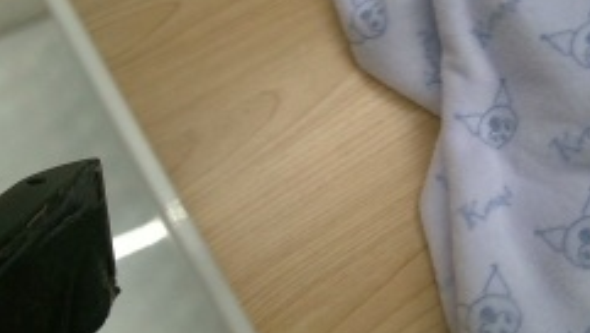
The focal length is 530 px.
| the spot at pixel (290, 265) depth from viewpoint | 0.227 meters |
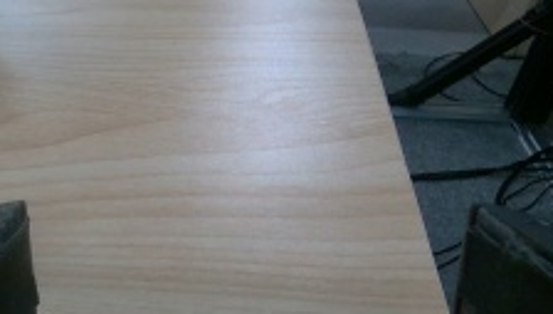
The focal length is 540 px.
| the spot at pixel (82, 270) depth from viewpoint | 0.147 meters |
